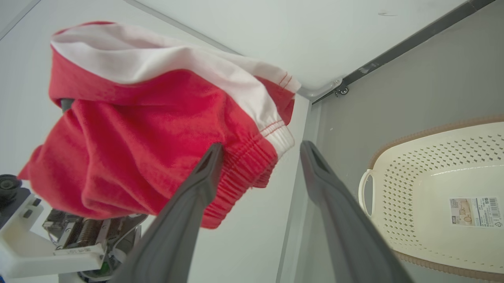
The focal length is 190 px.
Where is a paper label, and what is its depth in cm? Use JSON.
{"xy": [471, 208], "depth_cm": 39.0}
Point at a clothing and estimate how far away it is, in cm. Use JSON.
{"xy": [172, 96], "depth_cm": 12.5}
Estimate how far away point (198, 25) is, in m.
0.836
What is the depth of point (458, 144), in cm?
37.4
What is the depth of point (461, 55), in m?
0.503
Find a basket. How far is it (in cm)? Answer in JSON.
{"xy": [436, 171], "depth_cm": 46.9}
